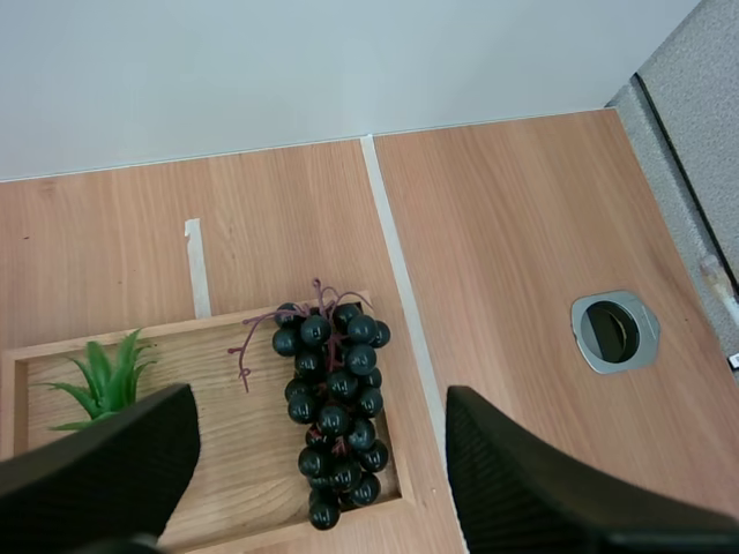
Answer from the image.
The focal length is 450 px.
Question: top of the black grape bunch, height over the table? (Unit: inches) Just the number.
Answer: 2.7

